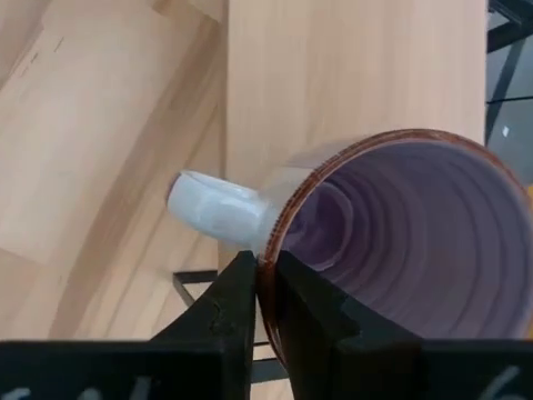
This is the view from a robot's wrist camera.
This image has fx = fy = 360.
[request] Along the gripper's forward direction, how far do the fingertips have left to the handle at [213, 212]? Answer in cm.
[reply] About 2.0 centimetres
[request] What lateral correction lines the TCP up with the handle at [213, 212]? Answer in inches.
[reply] 0.7 inches to the left
